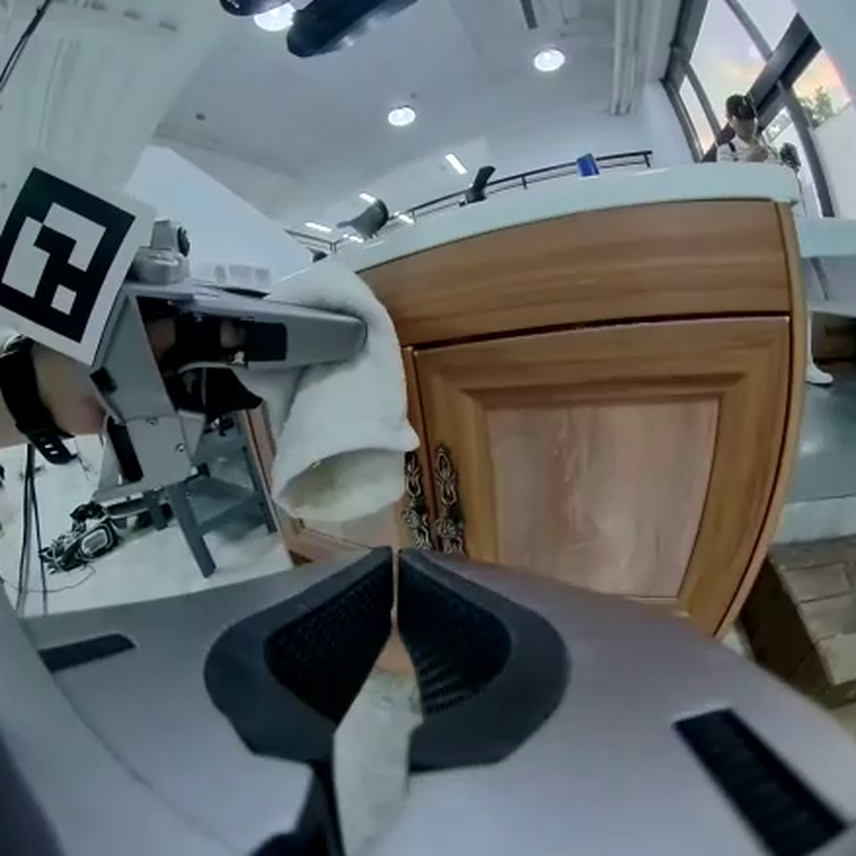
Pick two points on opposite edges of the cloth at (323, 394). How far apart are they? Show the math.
Physical size ≈ 8.7 cm
Endpoints: (269, 410), (402, 372)
Size in the image = √((402 − 269)² + (410 − 372)²) = 138 px
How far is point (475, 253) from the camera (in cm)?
19.1
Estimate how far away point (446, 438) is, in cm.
24.4
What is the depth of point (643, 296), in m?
0.144
